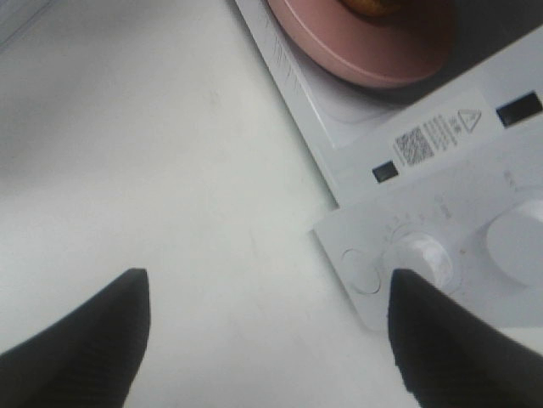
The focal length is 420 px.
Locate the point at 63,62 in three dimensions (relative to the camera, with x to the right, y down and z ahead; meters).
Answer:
(-0.148, -0.089, 0.303)

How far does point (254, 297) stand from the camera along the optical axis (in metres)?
0.318

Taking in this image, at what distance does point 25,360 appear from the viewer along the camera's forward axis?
0.072 m

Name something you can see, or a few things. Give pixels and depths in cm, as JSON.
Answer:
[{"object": "round button", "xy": [363, 270], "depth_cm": 30.5}, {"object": "table", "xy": [170, 170], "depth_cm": 31.7}]

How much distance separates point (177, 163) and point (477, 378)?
0.890 ft

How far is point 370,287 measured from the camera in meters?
0.305

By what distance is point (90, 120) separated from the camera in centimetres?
30.0

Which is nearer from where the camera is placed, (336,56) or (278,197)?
(336,56)

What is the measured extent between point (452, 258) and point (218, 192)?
17.3 cm

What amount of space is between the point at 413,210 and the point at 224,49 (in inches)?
8.63

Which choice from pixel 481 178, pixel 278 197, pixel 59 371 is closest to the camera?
pixel 59 371

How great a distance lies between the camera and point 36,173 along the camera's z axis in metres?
0.275

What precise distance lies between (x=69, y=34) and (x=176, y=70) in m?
0.079

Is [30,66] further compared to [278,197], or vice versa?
[278,197]

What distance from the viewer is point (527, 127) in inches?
7.31

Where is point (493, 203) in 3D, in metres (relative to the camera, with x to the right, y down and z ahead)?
(0.109, 0.008, 0.210)

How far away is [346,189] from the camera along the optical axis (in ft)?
0.953

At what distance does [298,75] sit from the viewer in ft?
1.070
